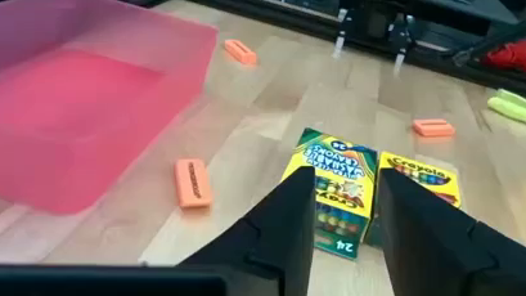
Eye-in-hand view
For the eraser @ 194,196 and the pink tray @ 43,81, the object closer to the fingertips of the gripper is the eraser.
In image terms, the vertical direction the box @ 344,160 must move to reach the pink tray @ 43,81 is up.
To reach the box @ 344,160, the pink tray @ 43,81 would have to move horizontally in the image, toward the right.
